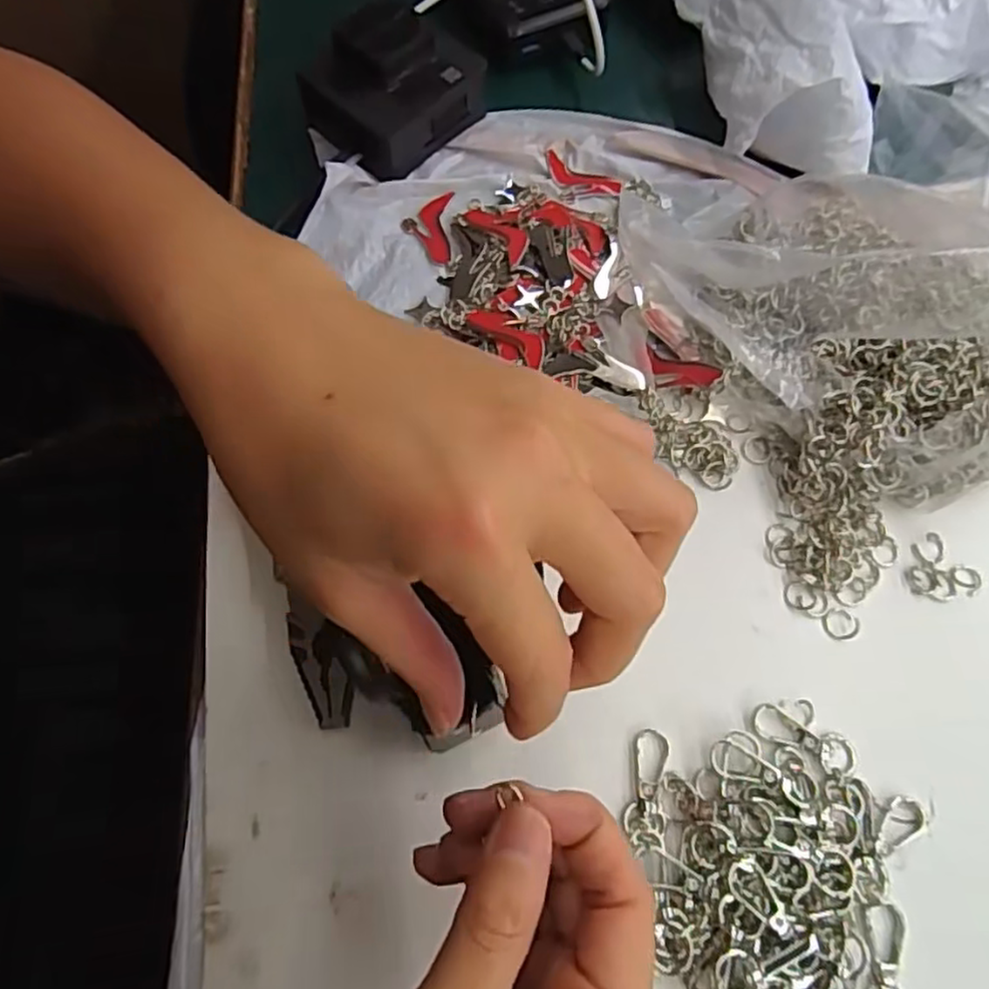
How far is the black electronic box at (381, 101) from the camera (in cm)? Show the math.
Opposite edges: (337, 25), (470, 126)
Real size ≈ 9.0 cm
Size in pixels = √((470 − 337)² + (126 − 25)²) = 167 px
Focal length ≈ 700 px
Depth = focal length × real size ÷ size in pixels = 700 × 9.0 ÷ 167 = 37.7 cm
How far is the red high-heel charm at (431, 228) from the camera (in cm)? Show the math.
Opposite edges: (444, 193), (444, 266)
Real size ≈ 3.9 cm
Size in pixels = 266 − 193 = 73 px
Depth = focal length × real size ÷ size in pixels = 700 × 3.9 ÷ 73 = 37.4 cm
